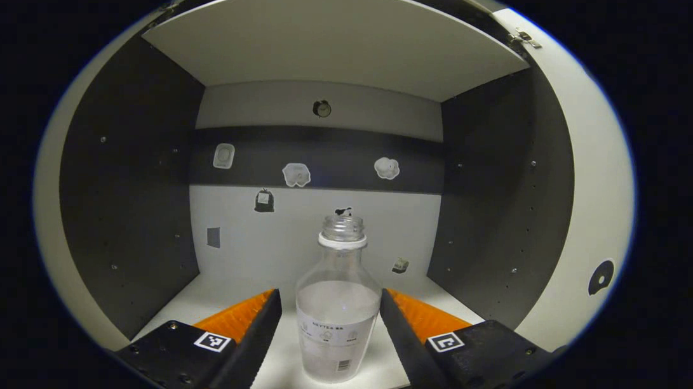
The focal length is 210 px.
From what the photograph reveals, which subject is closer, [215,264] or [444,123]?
[215,264]

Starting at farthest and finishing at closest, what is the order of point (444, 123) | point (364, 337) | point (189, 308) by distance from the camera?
1. point (444, 123)
2. point (189, 308)
3. point (364, 337)

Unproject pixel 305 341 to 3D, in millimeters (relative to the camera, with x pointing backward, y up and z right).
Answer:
(-109, -121, -27)

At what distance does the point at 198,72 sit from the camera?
22.2 centimetres

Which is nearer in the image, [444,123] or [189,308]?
[189,308]

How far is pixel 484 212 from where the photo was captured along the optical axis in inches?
10.36

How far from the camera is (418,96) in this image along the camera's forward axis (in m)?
0.359

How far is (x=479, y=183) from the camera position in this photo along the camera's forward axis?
279 millimetres

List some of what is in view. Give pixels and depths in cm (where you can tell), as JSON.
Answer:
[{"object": "bottle", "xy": [338, 309], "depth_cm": 10.4}, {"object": "cabinet", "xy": [115, 181]}]

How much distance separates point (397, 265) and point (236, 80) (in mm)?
523

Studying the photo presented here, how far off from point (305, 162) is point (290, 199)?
7.6 cm

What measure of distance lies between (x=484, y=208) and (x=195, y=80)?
1.825 ft

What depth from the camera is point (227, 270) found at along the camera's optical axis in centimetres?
32.3

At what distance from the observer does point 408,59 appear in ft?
0.762

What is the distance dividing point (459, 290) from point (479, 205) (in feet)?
0.564

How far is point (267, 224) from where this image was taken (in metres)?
0.329

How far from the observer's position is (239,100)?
0.974 feet

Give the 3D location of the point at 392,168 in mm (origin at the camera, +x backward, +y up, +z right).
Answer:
(-356, 53, 84)
